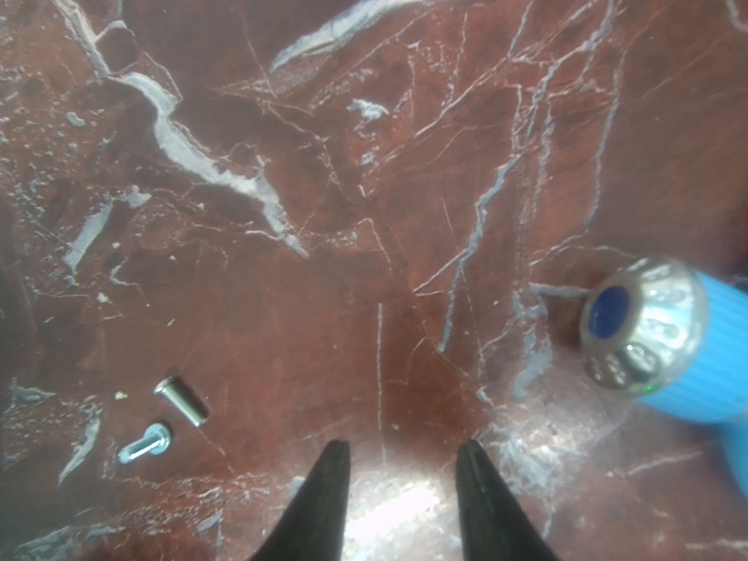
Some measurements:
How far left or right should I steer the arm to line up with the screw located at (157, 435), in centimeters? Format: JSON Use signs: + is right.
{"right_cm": -10.1}
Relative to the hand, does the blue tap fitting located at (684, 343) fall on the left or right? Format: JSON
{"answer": "right"}
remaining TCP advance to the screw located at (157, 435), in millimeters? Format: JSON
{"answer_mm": 25}
